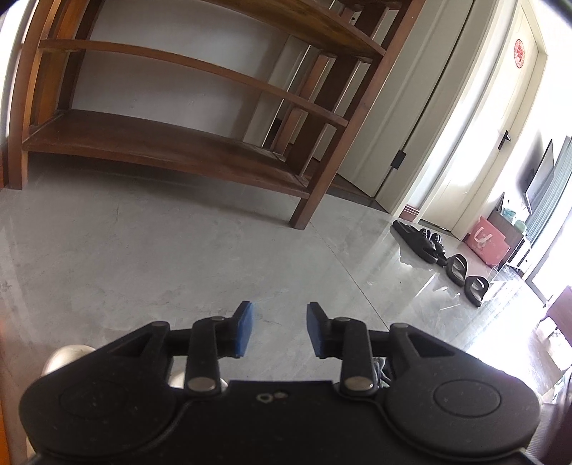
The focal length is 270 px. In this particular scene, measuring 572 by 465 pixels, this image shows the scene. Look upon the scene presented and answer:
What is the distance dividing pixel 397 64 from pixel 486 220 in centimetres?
165.9

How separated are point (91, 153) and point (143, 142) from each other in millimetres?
121

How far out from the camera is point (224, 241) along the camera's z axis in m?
0.482

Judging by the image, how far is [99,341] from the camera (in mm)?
227

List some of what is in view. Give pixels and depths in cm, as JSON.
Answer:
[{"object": "brown wooden shoe rack", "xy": [172, 143], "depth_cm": 50.6}]

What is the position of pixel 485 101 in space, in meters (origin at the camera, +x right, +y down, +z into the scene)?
(1.122, -0.791, 0.992)

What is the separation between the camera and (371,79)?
1.500 ft

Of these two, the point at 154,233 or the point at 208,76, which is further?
the point at 208,76

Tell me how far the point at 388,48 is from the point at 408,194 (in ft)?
3.029

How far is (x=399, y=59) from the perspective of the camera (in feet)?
3.491

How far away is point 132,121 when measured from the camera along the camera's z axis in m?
0.534

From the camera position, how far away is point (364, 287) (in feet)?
1.868

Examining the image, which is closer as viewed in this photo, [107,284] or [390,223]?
[107,284]

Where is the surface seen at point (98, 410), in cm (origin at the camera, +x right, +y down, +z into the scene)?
(-4.4, 3.9, 4.2)

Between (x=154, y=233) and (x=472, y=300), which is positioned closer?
(x=154, y=233)

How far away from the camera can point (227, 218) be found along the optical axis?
553 mm

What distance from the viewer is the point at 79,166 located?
0.449 metres

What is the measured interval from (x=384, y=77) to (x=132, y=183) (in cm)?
58.4
